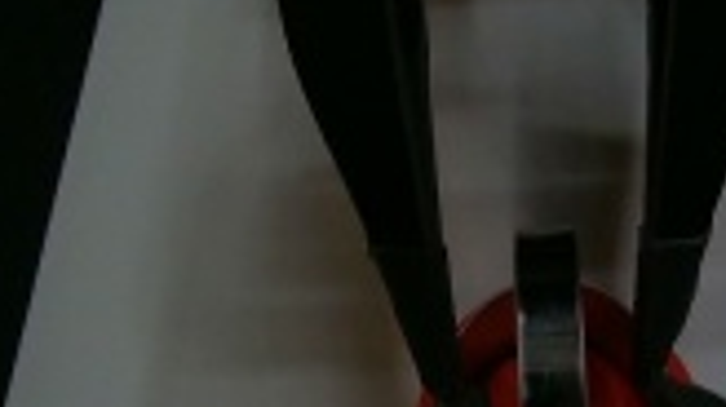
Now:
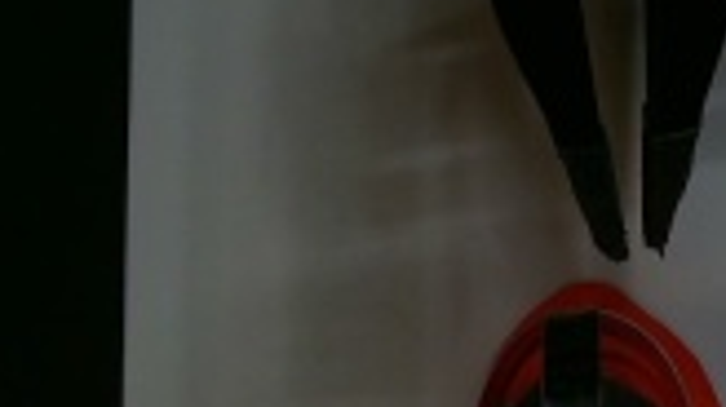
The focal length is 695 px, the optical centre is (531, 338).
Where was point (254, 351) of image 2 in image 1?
[171, 328]
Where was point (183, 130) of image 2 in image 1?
[133, 104]
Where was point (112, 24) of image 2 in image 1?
[77, 4]
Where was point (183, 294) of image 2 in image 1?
[100, 262]
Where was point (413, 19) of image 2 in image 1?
hidden
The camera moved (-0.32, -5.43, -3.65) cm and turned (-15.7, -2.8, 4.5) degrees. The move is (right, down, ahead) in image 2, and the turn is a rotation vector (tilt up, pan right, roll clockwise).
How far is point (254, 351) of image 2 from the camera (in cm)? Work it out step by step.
Same point in image 1: (171, 328)
Lens distortion: small
Corrected for the turn = (171, 328) rotated by (15.7, 2.8, -4.5) degrees = (194, 163)
Parallax in y = 163 - 351 = -188 px
Pixels from centre = 163 - 338 = -175 px
Depth = (focal length × move down - pixels from centre × move ahead) / parallax = (695 × (-5.43) - (-175) × (-3.65)) / (-188) = (-3773.85 - 638.75) / (-188) = -4412.6 / (-188) = 23.5 cm
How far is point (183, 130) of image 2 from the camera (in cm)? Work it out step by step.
Same point in image 1: (133, 104)
Lens distortion: small, but non-square pixels can throw off triangulation
Estimated depth ≈ 25.5 cm
